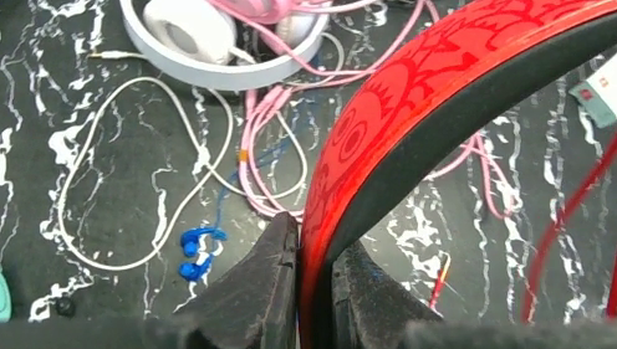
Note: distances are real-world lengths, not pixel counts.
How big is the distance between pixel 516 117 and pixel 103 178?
1.422ft

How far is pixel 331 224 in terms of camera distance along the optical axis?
0.345 ft

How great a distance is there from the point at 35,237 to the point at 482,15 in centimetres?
47.7

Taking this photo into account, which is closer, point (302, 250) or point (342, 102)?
point (302, 250)

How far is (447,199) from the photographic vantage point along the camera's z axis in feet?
1.819

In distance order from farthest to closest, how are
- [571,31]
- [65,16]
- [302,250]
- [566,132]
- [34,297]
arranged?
1. [566,132]
2. [65,16]
3. [34,297]
4. [302,250]
5. [571,31]

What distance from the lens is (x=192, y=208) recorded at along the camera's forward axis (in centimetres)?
50.9

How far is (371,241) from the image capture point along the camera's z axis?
0.531m

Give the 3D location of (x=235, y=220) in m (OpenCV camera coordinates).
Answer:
(-0.068, 0.044, 0.514)

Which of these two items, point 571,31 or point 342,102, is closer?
point 571,31

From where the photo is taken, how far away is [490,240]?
55.4 centimetres

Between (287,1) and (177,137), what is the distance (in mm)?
171

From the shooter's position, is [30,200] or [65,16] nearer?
[30,200]

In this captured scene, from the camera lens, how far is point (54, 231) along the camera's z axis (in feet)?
1.590

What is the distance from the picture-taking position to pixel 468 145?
56.1cm

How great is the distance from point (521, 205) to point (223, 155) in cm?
31.7

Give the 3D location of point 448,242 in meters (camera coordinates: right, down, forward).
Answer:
(0.143, 0.070, 0.546)

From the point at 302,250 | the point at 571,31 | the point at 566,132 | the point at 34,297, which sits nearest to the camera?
the point at 571,31

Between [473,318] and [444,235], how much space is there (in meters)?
0.087

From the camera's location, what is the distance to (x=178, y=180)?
1.680ft

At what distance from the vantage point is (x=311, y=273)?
0.109 metres

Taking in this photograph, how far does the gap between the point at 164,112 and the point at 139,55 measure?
6.1 centimetres

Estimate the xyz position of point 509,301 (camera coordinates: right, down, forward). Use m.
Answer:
(0.205, 0.129, 0.545)
